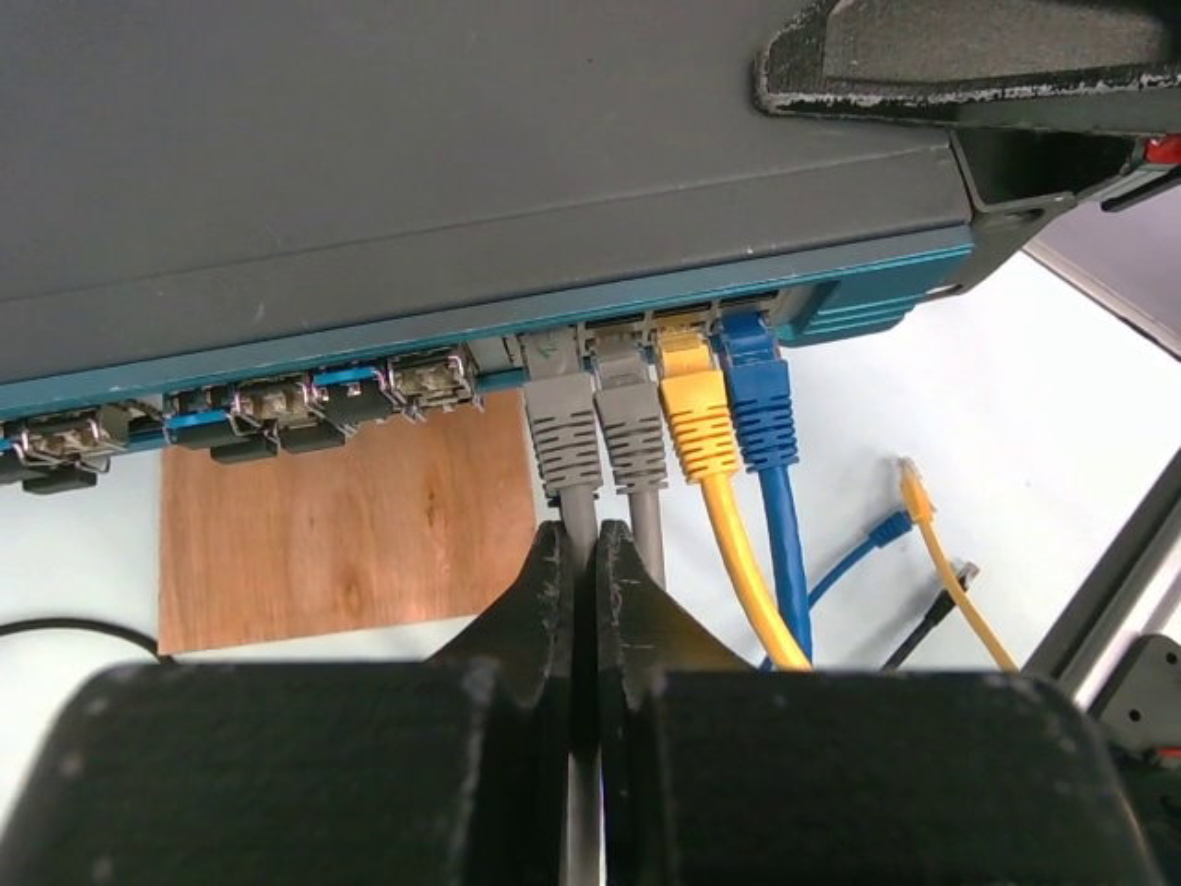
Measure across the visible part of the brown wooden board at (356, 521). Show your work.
True size ≈ 22.0 cm
Endpoints: (158, 548), (532, 498)
Size in the image = √((532 - 158)² + (548 - 498)²) = 377 px
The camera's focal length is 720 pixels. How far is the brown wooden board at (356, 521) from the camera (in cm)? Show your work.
Distance from the camera = focal length × true size / size in the image = 720 × 22.0 / 377 = 42.0 cm
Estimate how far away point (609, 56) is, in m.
0.14
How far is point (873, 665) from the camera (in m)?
0.41
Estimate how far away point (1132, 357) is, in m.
0.45
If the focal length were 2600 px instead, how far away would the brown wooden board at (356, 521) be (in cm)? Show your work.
Distance from the camera = focal length × true size / size in the image = 2600 × 22.0 / 377 = 151.7 cm
